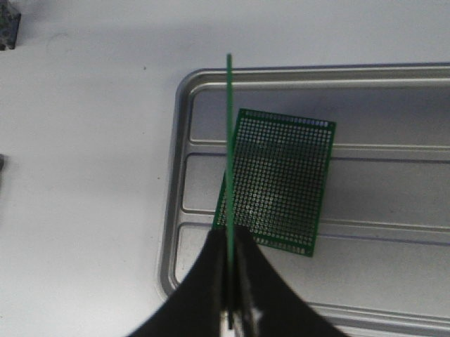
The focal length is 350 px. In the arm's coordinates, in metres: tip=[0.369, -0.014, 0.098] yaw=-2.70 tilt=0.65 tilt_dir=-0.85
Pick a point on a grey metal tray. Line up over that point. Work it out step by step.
Grey metal tray: at (375, 276)
Where the gripper would land: (262, 254)
Offset right in the image ≈ 0.060 m
Offset up in the image ≈ -0.012 m
Image right, in the arm's axes = (cos(yaw), sin(yaw)) = (cos(-2.70), sin(-2.70)) = (-0.904, -0.427)
Image up, in the arm's axes = (-sin(yaw), cos(yaw)) = (0.427, -0.904)
Move = offset right * image right + offset up * image up = 0.060 * (-0.904, -0.427) + (-0.012) * (0.427, -0.904) = (-0.059, -0.015) m
New position = tip + move = (0.369, -0.014) + (-0.059, -0.015) = (0.310, -0.029) m
Distance to move = sqrt((-0.059)^2 + (-0.015)^2) = 0.061 m
Already lined up (within 0.02 m)? 0.061 >= 0.02, so no
